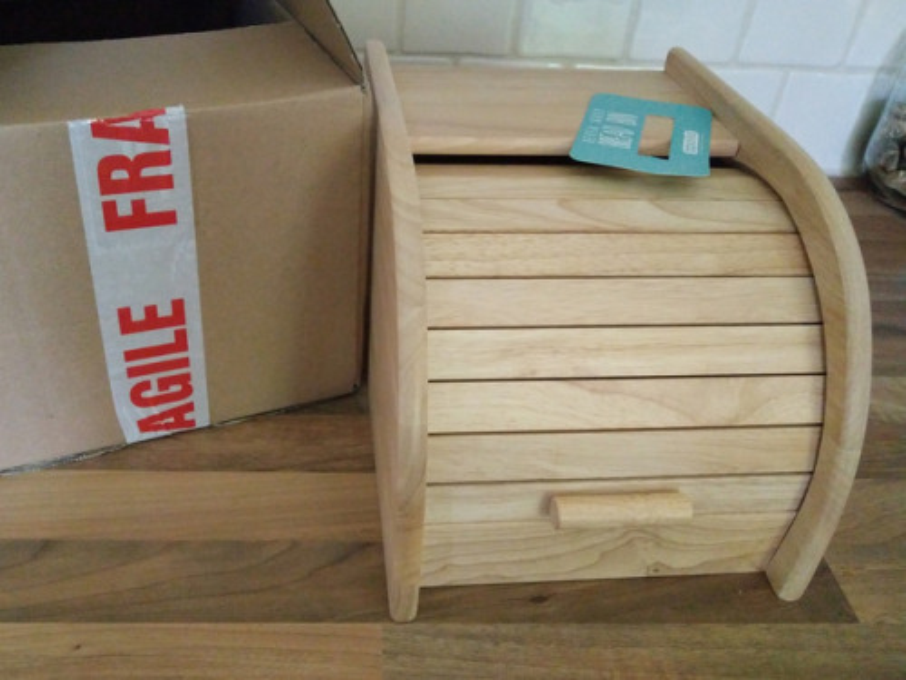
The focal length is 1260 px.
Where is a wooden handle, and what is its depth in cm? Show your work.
Position in the image: (620, 510)
Edge pixels: (549, 512), (691, 506)
Apparent span = sqrt((691 - 549)^2 + (512 - 506)^2) = 142 px
Real span: about 7.0 cm
Distance = focal length * real span / apparent span = 1260 * 7.0 / 142 = 62.1 cm
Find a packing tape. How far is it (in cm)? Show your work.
Position in the image: (145, 267)
Edge pixels: (127, 118), (163, 434)
Apparent span = sqrt((163 - 127)^2 + (434 - 118)^2) = 318 px
Real span: about 16.7 cm
Distance = focal length * real span / apparent span = 1260 * 16.7 / 318 = 66.2 cm
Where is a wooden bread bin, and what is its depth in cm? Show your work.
Position in the image: (602, 338)
Edge pixels: (368, 49), (809, 577)
Apparent span = sqrt((809 - 368)^2 + (577 - 49)^2) = 688 px
Real span: about 34.5 cm
Distance = focal length * real span / apparent span = 1260 * 34.5 / 688 = 63.2 cm
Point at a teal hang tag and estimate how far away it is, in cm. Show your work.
Position in the image: (626, 136)
Edge pixels: (580, 129), (709, 144)
Apparent span = sqrt((709 - 580)^2 + (144 - 129)^2) = 130 px
Real span: about 7.1 cm
Distance = focal length * real span / apparent span = 1260 * 7.1 / 130 = 68.8 cm
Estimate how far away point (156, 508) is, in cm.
68.4
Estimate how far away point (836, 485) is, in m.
0.628
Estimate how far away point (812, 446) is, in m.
0.639
